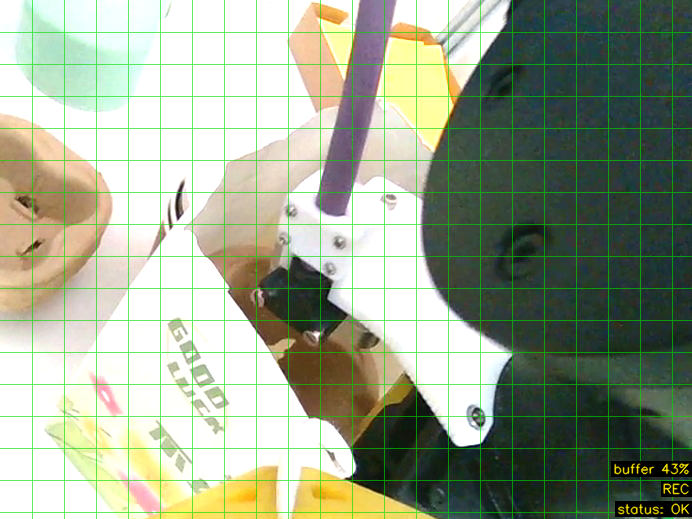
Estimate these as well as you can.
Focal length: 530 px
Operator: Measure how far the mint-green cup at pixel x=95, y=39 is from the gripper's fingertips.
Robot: ~0.397 m
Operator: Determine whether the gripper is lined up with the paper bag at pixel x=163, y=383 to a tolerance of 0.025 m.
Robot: no
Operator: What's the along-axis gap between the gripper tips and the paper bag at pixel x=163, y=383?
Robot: ~0.078 m
